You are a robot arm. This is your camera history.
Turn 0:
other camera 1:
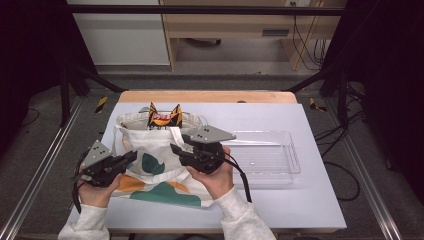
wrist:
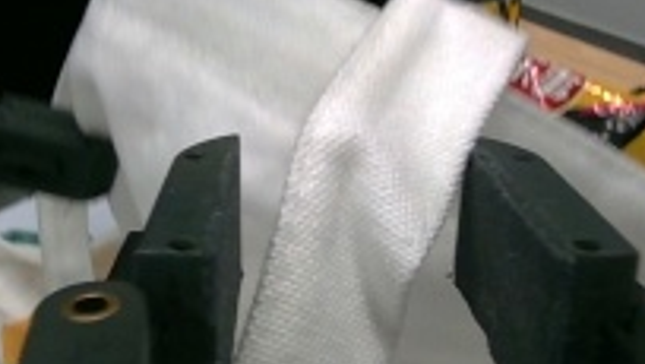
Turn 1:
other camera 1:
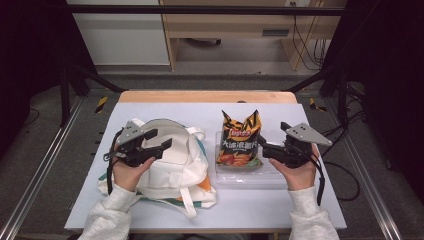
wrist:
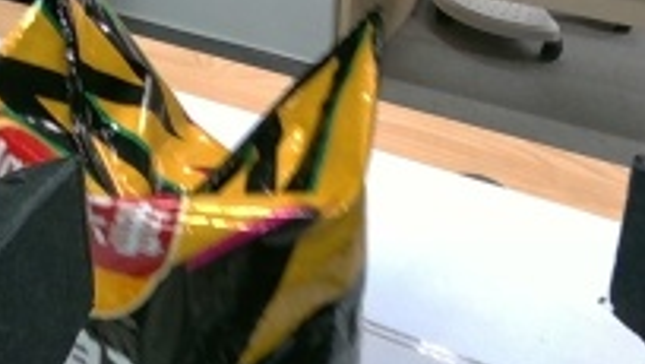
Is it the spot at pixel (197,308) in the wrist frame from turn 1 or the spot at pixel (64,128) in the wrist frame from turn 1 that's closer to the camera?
the spot at pixel (197,308) in the wrist frame from turn 1
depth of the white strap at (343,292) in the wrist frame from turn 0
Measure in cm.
9.9cm
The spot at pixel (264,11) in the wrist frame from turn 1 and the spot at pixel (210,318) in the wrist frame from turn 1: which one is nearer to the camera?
the spot at pixel (210,318) in the wrist frame from turn 1
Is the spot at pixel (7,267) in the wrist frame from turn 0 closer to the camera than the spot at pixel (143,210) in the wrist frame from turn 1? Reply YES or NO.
NO
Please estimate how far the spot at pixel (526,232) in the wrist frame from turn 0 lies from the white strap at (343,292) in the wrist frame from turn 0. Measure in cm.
3.0cm
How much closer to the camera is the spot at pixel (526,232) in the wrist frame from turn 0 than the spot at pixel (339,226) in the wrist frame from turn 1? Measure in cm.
6.2cm
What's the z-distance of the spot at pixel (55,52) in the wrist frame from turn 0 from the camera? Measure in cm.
131.3cm
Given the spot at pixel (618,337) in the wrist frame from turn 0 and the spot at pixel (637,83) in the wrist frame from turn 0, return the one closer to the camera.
the spot at pixel (618,337) in the wrist frame from turn 0
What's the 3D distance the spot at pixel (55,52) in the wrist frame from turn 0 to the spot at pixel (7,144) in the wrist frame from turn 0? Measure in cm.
121.6cm
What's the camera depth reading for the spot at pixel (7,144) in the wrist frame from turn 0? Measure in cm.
20.2cm
